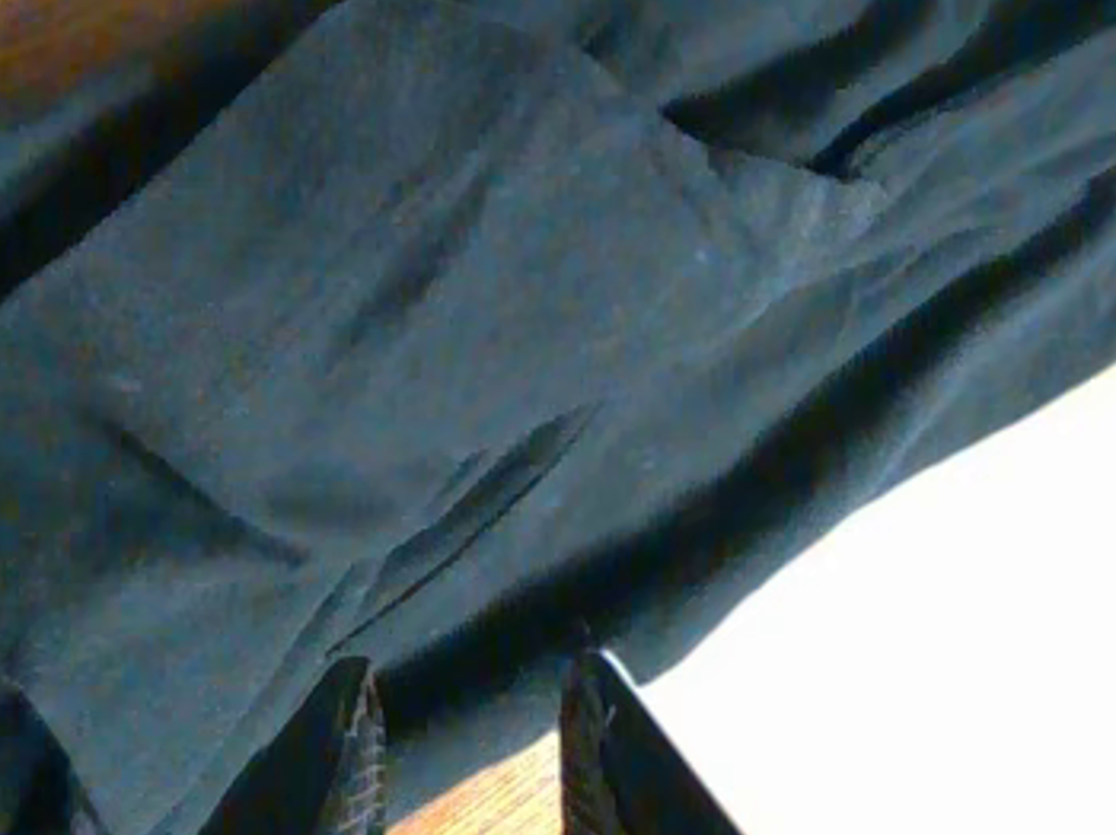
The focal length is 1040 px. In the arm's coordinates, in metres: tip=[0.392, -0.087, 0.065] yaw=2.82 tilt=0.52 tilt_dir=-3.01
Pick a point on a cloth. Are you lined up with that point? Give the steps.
Cloth: at (390, 342)
Spot straight below the gripper: (257, 463)
Offset right in the image ≈ 0.023 m
Offset up in the image ≈ 0.017 m
Image right, in the arm's axes = (cos(yaw), sin(yaw)) = (cos(2.82), sin(2.82)) = (-0.949, 0.316)
Image up, in the arm's axes = (-sin(yaw), cos(yaw)) = (-0.316, -0.949)
Move = offset right × image right + offset up × image up = 0.023 × (-0.949, 0.316) + 0.017 × (-0.316, -0.949) = (-0.027, -0.009) m
Goal = tip + move = (0.392, -0.087) + (-0.027, -0.009) = (0.365, -0.096) m
Distance to move = √((-0.027)² + (-0.009)²) = 0.028 m
Lined up (within 0.02 m)? 0.028 ≥ 0.02, so no
